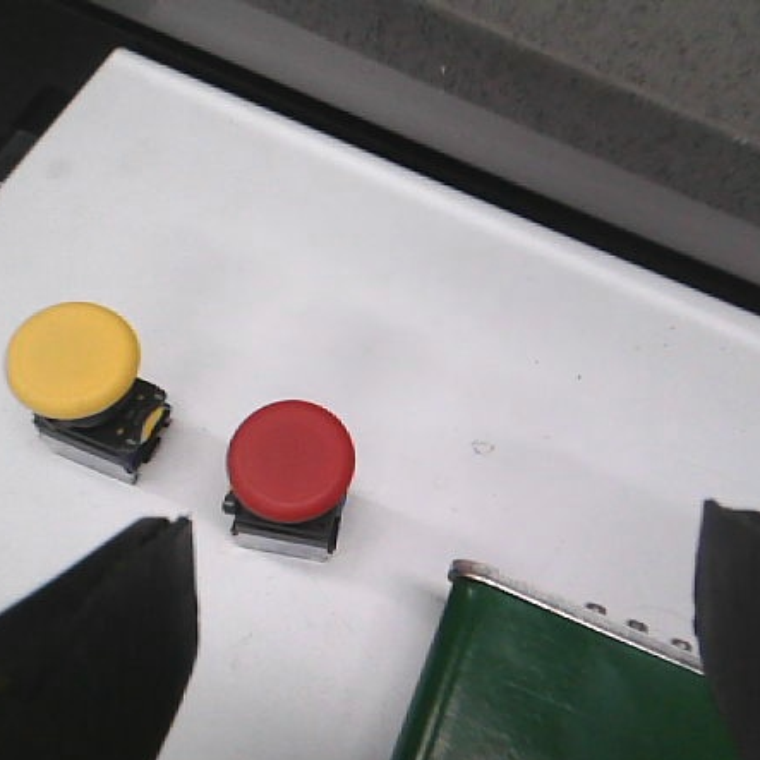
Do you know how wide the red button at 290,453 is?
Probably around 1.5 inches.

